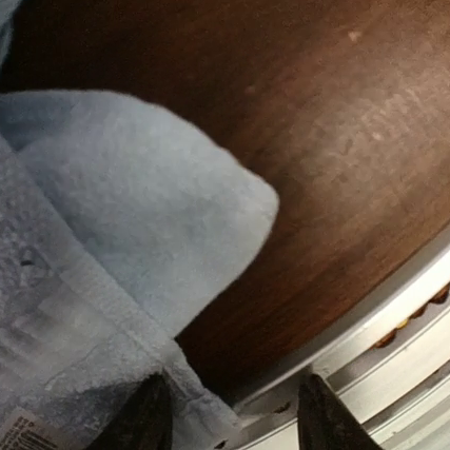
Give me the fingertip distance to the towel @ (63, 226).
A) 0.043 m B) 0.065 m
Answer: B
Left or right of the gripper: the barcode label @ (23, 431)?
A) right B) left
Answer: B
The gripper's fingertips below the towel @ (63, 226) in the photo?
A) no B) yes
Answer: B
